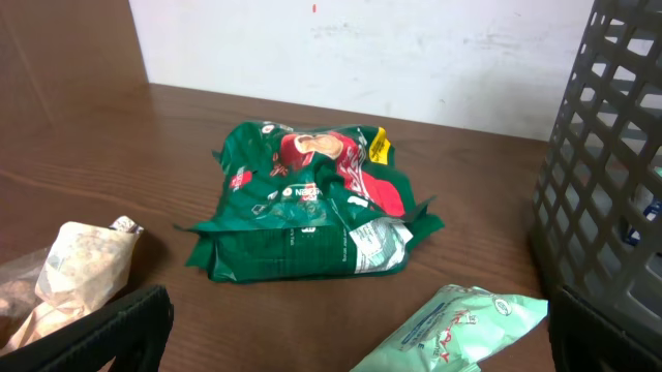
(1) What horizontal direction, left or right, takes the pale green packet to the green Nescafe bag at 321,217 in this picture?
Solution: left
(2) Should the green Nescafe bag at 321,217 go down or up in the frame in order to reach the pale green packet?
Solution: down
